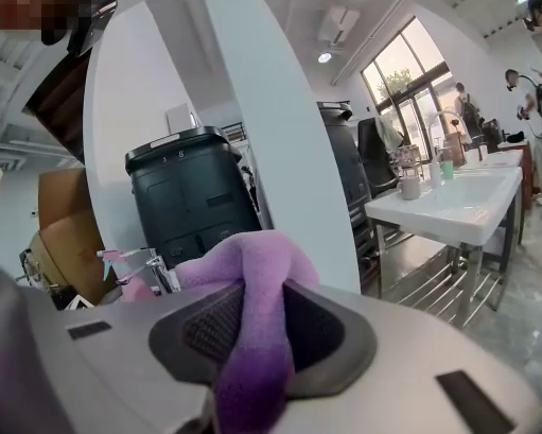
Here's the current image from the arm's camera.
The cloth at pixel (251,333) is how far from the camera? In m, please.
About 0.096 m.
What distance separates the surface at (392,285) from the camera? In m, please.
Close to 0.707 m.
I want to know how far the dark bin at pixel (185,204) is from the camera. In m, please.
0.621 m.
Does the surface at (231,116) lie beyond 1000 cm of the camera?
no
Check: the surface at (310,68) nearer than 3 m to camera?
no
